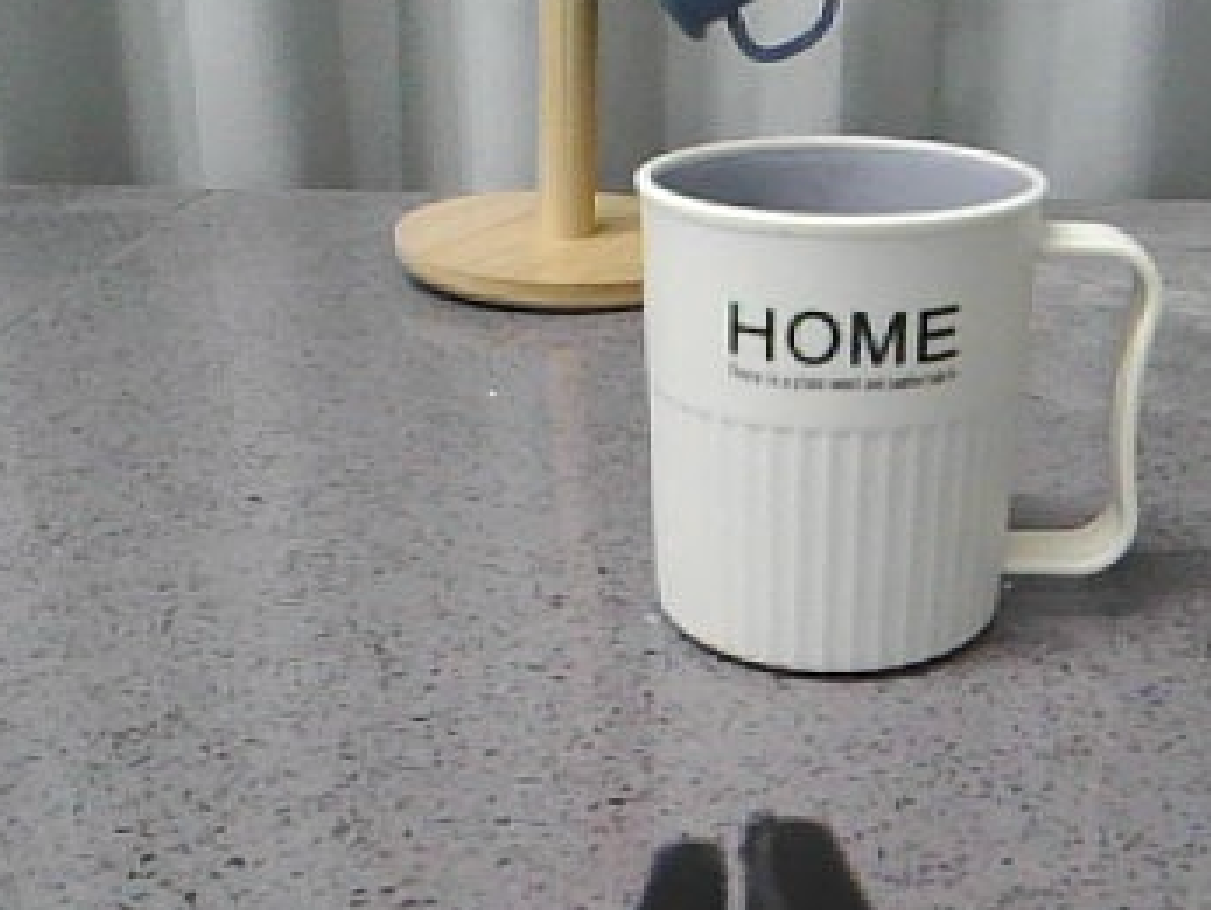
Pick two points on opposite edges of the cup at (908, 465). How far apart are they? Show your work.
Actual size ≈ 11.3 cm
Endpoints: (894, 140), (918, 661)
Apparent size = √((918 − 894)² + (661 − 140)²) = 522 px
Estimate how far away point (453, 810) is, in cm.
29.6
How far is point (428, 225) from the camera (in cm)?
63.2
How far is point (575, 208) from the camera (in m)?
0.62
